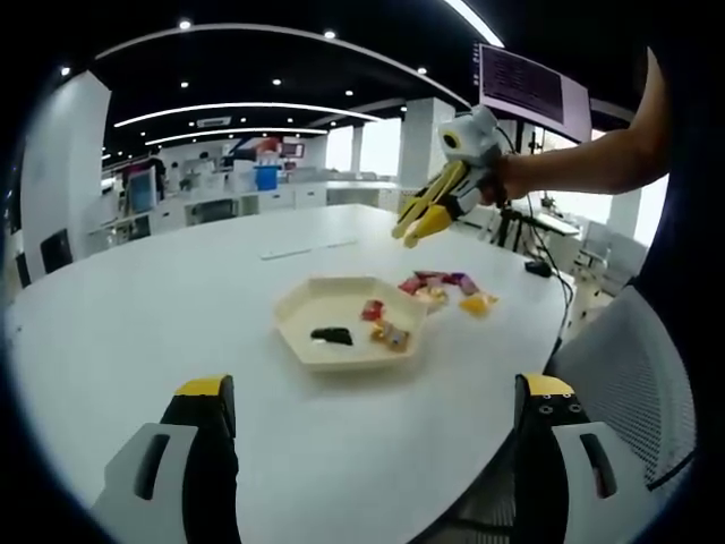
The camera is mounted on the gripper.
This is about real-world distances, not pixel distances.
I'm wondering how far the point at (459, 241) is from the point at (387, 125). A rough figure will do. approximately 5.2 m
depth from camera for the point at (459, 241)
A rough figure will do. approximately 0.8 m
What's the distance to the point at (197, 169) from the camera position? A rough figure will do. approximately 4.6 m
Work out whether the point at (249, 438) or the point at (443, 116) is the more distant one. the point at (443, 116)
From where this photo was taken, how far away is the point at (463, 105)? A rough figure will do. approximately 3.7 m
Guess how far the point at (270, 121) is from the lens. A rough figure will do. approximately 5.1 m
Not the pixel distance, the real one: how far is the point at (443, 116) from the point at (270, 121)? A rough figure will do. approximately 4.5 m
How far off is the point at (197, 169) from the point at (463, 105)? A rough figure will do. approximately 6.5 m
